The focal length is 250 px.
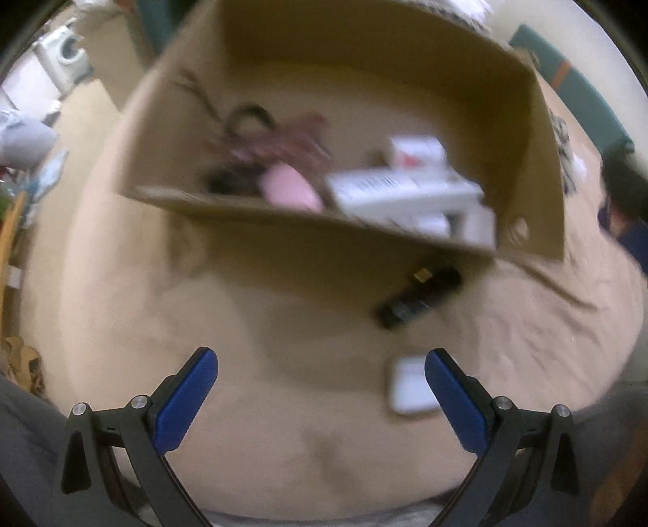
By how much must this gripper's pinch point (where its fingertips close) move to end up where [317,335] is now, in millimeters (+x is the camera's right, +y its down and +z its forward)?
(-2, 6, 36)

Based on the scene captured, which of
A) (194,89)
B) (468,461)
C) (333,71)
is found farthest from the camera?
(333,71)

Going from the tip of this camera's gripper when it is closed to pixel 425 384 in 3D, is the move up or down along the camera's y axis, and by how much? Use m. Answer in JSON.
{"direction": "down", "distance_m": 0.039}

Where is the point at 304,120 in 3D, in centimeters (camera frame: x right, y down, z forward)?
(-1.4, -13.5, 18.6)

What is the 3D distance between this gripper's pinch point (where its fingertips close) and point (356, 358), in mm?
48

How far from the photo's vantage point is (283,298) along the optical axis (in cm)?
17.0

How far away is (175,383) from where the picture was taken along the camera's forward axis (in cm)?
7.4

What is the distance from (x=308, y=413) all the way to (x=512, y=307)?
0.688ft

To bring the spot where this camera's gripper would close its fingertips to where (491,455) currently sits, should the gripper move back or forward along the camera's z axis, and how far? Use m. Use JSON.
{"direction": "back", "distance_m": 0.090}

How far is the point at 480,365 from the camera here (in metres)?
0.173

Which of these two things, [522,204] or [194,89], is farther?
[522,204]

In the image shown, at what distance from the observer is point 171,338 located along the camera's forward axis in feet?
0.502

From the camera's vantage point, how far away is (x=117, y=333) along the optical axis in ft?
0.480

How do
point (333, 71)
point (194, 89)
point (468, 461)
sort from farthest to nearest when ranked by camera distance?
point (333, 71)
point (468, 461)
point (194, 89)

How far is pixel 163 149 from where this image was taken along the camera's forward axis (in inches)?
4.59

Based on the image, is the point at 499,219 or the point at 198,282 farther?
the point at 499,219

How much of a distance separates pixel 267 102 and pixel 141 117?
0.426 feet

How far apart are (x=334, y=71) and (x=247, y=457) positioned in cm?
33.9

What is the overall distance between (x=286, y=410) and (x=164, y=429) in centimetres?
10.8

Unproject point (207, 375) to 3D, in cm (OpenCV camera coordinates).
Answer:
(-5.0, 4.3, 9.5)

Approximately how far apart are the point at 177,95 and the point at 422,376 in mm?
248

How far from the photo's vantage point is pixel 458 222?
7.14 inches

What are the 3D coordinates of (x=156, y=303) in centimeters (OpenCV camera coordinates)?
(-12.4, 2.0, 15.7)

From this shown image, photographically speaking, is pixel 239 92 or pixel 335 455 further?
pixel 239 92

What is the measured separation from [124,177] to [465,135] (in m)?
0.287

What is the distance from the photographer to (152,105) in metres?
0.090

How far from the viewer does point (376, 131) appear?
0.625ft
